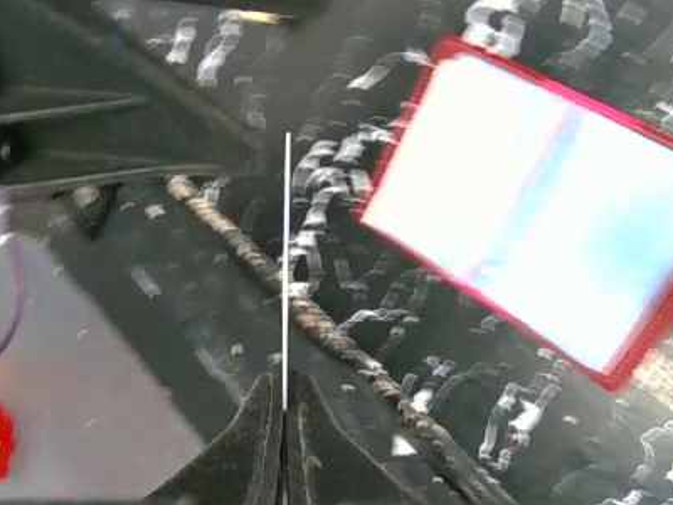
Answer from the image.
Prompt: Camera-to-point at (672, 111) range, in cm? Answer in a sentence.
Response: The camera sees the point at (672, 111) at a depth of 28.7 centimeters.

Prompt: If I'm looking through this camera, how far away is the point at (461, 196), in cm? Use a full sentence.
Response: The distance from the camera to the point at (461, 196) comes out to 33.3 centimeters.

Prompt: Identify the one closer to the camera: the point at (305, 66) or the point at (155, 81). Answer in a sentence.
Response: Weighing the point at (305, 66) against the point at (155, 81) for camera distance, the nearer is the point at (155, 81).

Prompt: Could you estimate how far the point at (515, 285) is from the camera, in cm? Answer in a sentence.
Response: Seen from the camera, the point at (515, 285) lies at a depth of 31.8 centimeters.

Prompt: Estimate the distance from the camera to the point at (302, 167). Measure in cm. Answer in a sentence.
Response: The distance between the lens and the point at (302, 167) is 39.5 centimeters.

